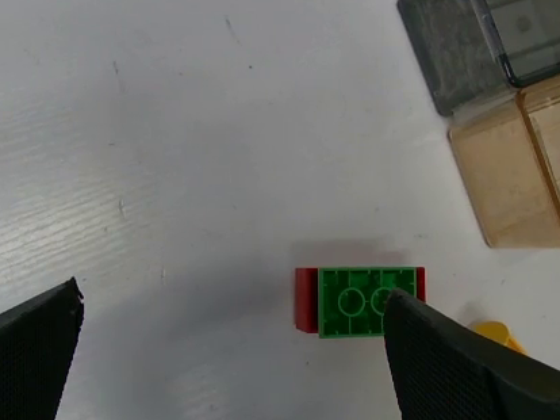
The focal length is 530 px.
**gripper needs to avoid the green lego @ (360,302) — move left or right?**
left

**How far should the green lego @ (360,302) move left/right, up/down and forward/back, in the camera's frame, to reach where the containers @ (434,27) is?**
right 0.046 m, up 0.140 m and forward 0.033 m

